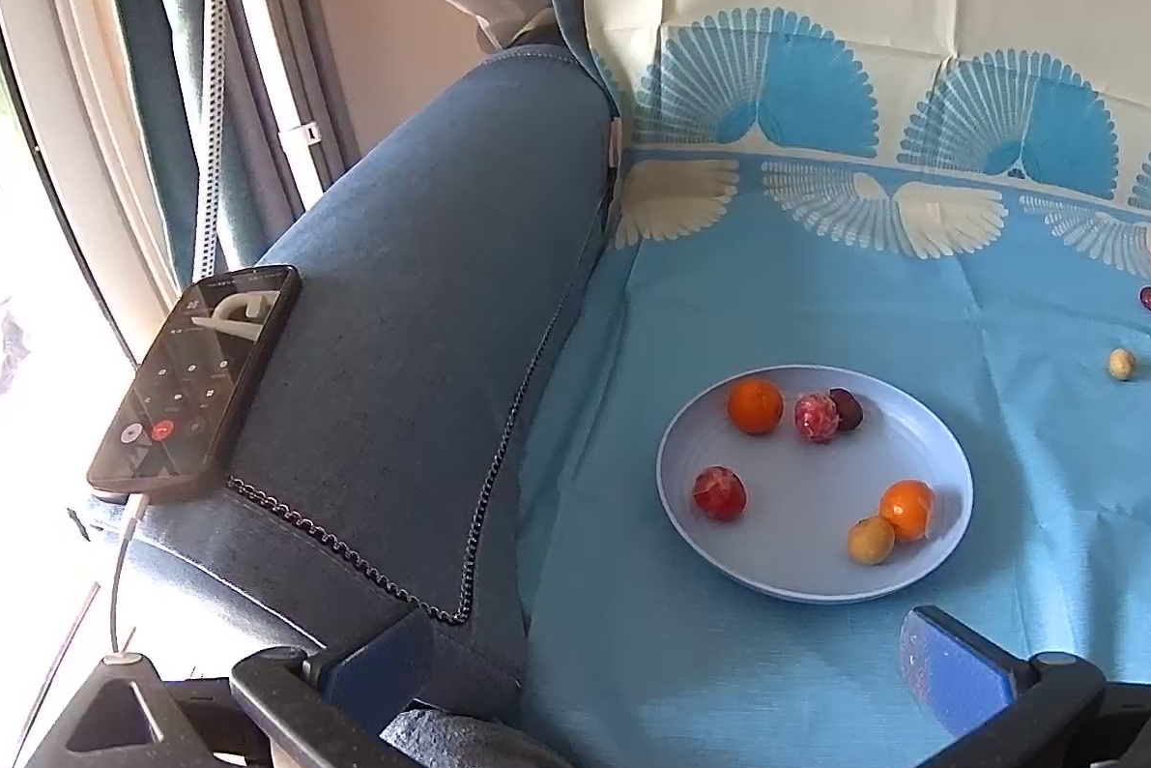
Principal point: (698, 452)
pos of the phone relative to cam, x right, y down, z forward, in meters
(-0.227, -0.027, 0.289)
